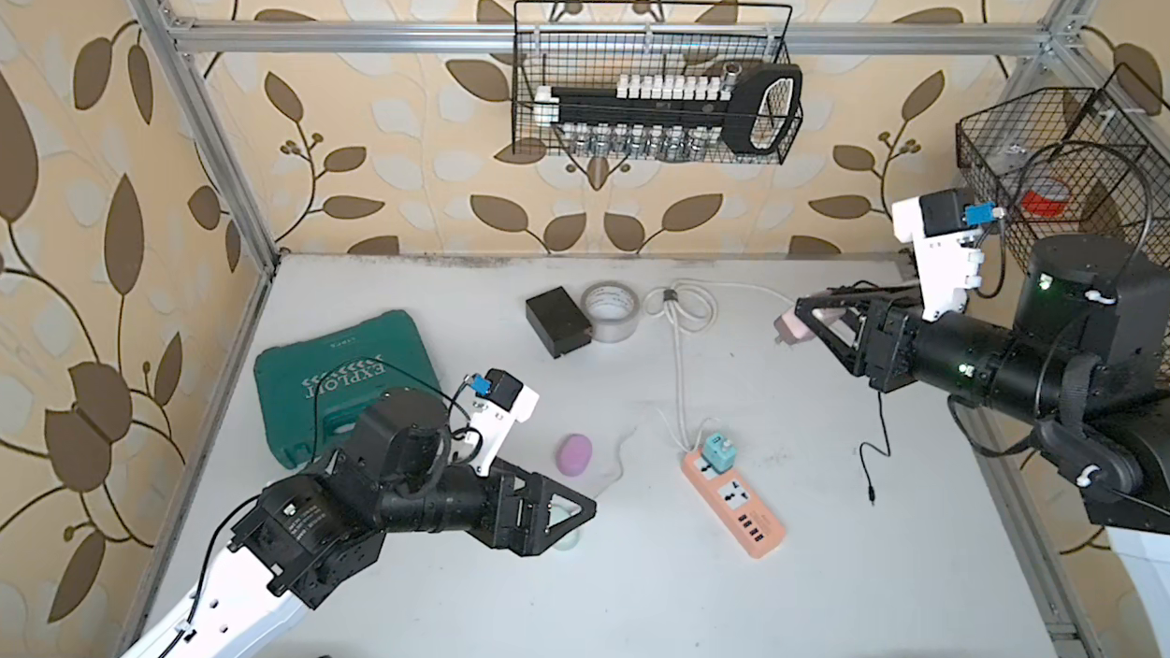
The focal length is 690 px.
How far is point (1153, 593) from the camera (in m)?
0.39
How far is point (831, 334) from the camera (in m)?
0.55
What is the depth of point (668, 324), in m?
1.10
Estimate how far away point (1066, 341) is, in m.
0.41
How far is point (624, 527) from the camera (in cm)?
91.3
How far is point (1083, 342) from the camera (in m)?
0.41
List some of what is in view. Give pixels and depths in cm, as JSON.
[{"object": "white charging cable", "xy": [655, 429], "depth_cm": 99.8}, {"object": "black box", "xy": [564, 327], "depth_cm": 107.9}]
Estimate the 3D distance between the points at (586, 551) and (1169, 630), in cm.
60.3
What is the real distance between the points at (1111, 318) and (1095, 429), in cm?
6.4
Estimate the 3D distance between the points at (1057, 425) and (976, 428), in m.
0.71
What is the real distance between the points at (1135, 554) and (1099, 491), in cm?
4.5
